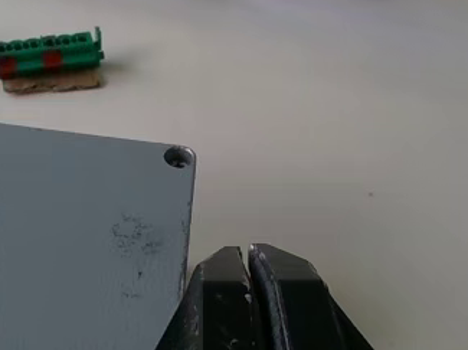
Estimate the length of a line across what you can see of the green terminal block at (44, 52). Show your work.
True size ≈ 1.6 cm
Edge pixels: (43, 36), (47, 71)
Size in the image = √((47 - 43)² + (71 - 36)²) = 35 px
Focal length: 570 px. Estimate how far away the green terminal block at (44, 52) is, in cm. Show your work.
Distance = focal length · true size / size in the image = 570 · 1.6 / 35 = 26.1 cm
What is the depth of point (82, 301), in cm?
12.4
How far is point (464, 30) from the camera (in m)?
0.323
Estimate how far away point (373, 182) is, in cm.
23.9
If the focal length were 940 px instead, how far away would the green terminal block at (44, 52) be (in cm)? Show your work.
Distance = focal length · true size / size in the image = 940 · 1.6 / 35 = 43.0 cm
